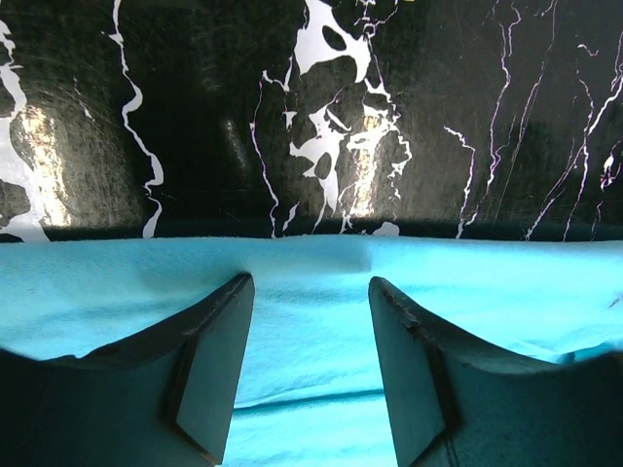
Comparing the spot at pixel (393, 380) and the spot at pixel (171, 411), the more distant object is the spot at pixel (393, 380).
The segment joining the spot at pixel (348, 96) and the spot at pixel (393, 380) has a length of 96 millimeters.
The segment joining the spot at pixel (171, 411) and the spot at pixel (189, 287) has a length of 74 millimeters.
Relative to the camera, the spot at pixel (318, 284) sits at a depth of 159 millimeters.
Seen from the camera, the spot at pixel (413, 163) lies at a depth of 156 millimeters.
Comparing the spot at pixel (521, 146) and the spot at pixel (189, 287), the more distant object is the spot at pixel (521, 146).
